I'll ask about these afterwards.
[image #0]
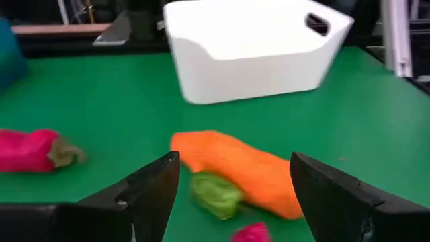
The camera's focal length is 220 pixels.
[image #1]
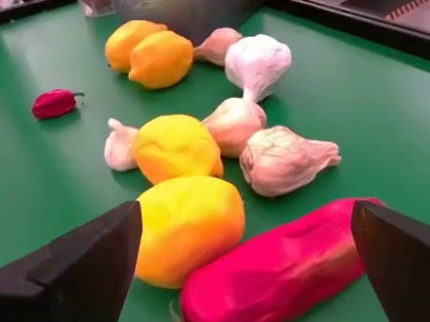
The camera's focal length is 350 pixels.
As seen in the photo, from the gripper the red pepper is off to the left.
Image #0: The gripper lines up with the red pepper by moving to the left.
